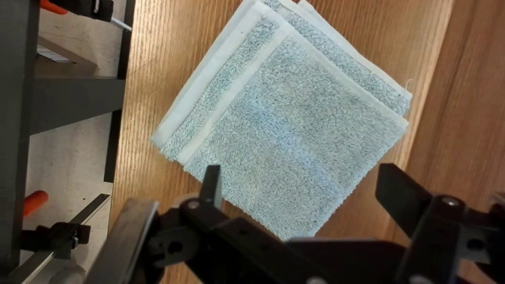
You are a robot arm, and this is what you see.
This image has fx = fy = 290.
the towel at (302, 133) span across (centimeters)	15
